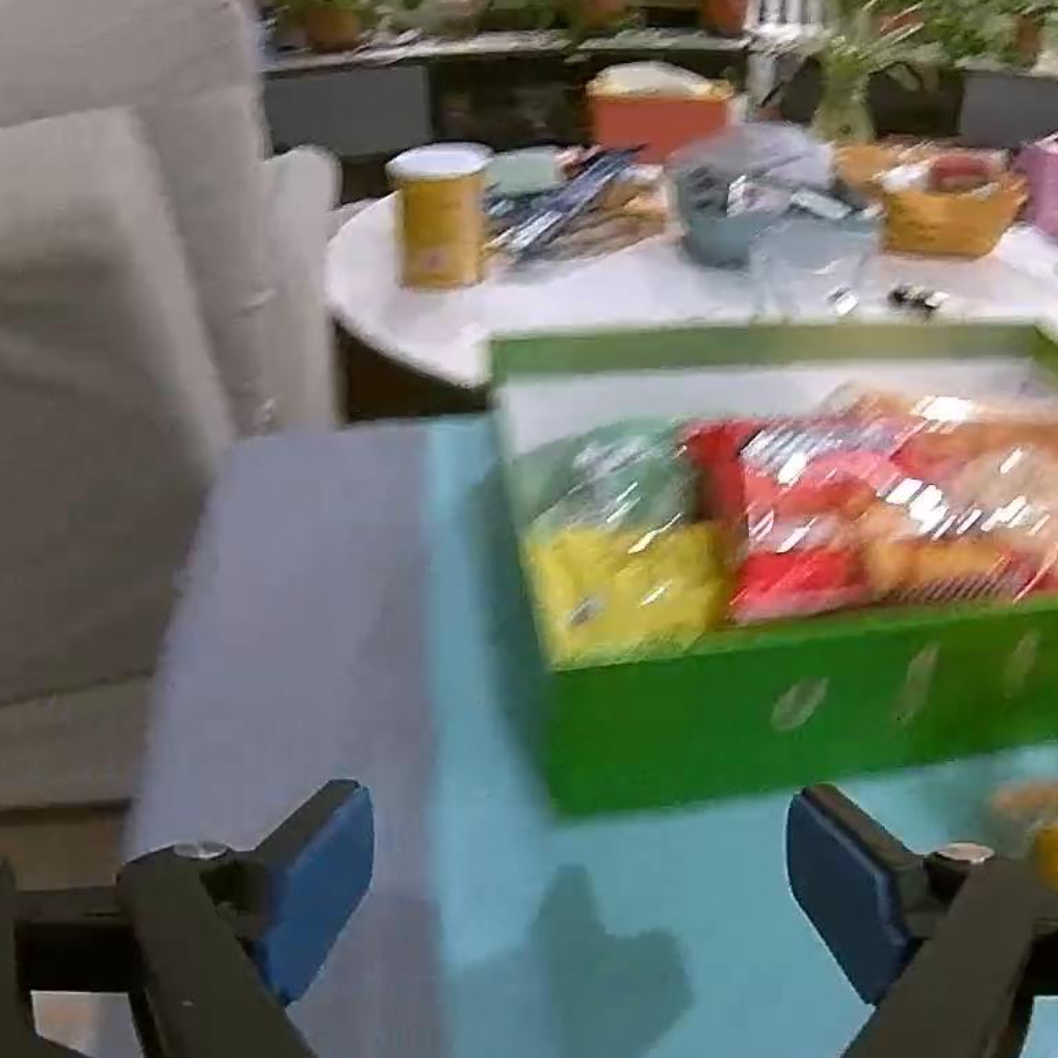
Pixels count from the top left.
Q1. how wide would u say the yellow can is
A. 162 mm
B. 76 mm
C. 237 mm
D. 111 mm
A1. B

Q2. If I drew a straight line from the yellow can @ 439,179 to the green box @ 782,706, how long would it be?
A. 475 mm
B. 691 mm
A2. B

